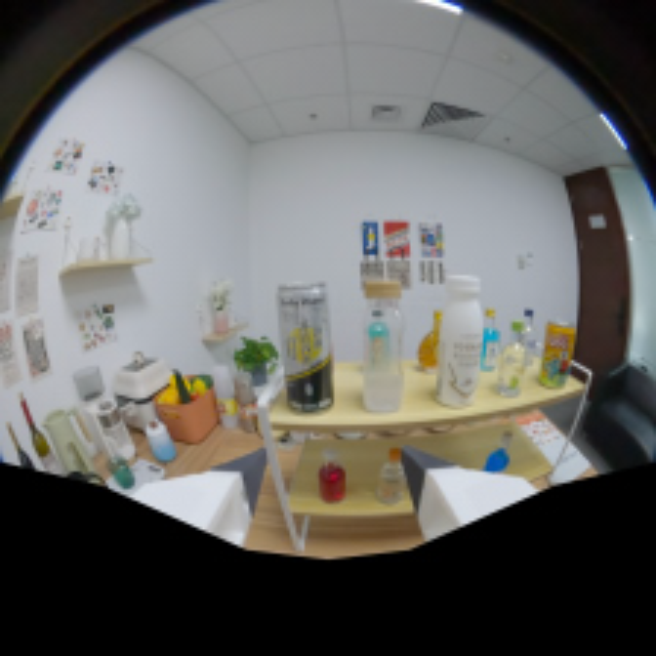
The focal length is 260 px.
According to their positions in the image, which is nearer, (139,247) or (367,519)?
(367,519)

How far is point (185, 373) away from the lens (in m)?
1.20

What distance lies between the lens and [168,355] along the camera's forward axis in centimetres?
105.9

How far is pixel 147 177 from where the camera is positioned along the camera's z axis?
767 mm

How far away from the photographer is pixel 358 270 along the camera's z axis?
201.2cm

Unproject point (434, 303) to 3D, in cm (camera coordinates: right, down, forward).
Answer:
(88.8, -22.3, 199.9)

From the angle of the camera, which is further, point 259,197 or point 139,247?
point 259,197

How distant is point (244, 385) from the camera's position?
0.74m

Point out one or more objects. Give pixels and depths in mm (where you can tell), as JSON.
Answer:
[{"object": "clear bottle", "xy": [382, 355]}, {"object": "desk", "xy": [206, 452], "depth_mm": 647}, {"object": "dark can", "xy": [306, 349], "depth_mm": 259}, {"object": "two-tier wooden shelf", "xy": [426, 414], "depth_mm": 260}, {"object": "orange basket", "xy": [188, 411], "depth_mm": 643}, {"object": "white bottle", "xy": [461, 344], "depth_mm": 247}]

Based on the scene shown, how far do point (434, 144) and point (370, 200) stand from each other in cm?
89.4

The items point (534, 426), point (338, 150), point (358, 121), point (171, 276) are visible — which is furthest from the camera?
point (338, 150)

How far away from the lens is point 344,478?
1.045 ft

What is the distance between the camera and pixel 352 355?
2.17 metres

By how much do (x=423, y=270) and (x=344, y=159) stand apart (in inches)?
45.89

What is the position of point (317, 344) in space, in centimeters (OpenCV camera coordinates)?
(-1.1, 1.5, 26.1)

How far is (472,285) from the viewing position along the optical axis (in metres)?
0.24

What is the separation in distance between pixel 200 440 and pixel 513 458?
84.3cm

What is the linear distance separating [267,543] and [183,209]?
1463 mm
